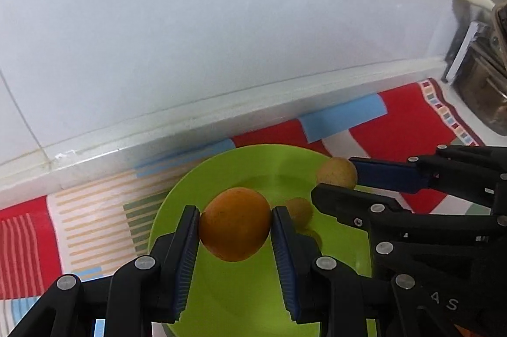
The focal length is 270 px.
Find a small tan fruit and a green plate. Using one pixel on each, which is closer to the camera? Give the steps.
Small tan fruit: at (299, 208), depth: about 22.5 cm
Green plate: at (238, 328), depth: about 16.8 cm
Depths: 16.8 < 22.5
Closer to the camera: green plate
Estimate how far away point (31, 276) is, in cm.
17.5
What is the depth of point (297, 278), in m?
0.076
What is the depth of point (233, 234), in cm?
10.8
